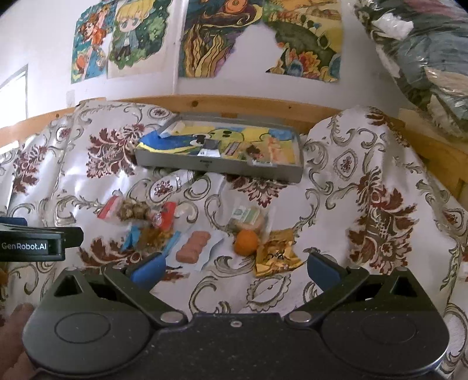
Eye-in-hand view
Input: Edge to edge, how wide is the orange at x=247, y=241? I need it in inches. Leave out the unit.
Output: 1.3
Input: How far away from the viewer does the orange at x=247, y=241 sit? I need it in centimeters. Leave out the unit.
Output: 30.0
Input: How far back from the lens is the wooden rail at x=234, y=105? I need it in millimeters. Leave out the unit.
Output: 601
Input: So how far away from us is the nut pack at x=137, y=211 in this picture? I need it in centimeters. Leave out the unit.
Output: 33.5
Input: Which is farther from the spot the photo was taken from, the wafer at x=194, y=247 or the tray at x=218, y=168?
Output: tray
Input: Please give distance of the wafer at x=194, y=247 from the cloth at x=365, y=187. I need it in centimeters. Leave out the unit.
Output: 28.1
